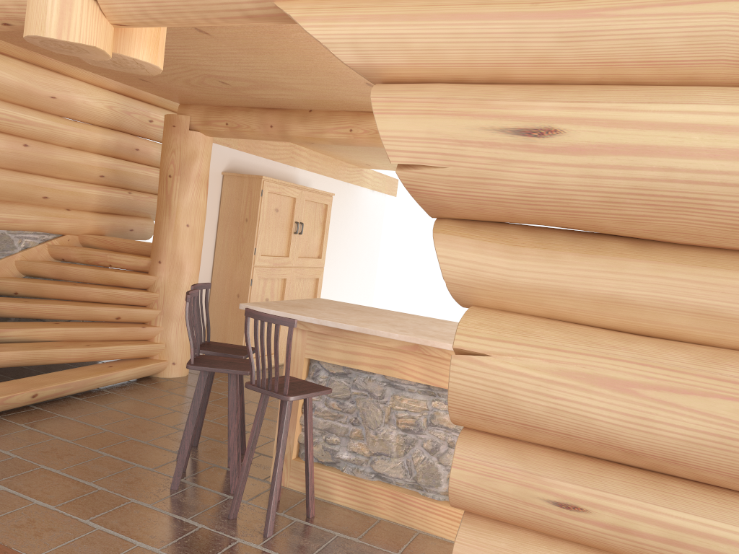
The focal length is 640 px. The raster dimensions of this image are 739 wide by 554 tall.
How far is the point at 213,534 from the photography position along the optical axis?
3752mm

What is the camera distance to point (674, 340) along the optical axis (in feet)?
7.13

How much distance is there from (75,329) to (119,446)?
1.99 m

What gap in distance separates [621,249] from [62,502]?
354 cm

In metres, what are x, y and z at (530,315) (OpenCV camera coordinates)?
(0.60, 0.14, 2.37)

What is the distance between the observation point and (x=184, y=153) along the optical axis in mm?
7043

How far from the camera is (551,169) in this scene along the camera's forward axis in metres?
2.12

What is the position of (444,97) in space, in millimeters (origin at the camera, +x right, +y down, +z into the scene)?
(274, -650, 2321)

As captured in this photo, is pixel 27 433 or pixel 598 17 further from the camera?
pixel 27 433

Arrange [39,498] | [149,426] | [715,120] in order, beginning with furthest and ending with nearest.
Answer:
[149,426] → [39,498] → [715,120]

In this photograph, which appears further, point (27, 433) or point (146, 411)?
point (146, 411)

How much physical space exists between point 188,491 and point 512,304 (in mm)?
2922

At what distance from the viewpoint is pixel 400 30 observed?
7.96 feet

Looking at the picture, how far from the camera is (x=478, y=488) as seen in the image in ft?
7.47

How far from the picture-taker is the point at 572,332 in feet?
7.24

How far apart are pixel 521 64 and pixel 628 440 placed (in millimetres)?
1338

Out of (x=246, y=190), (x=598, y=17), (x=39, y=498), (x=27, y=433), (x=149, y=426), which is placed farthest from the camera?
(x=246, y=190)

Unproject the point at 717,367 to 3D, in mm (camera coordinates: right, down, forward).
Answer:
(1086, 282, 1995)

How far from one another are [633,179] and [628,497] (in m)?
1.03

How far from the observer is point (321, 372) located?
451 centimetres

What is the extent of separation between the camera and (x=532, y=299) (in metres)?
2.31

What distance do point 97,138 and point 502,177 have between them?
21.6ft

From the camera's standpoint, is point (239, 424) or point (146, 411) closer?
point (239, 424)
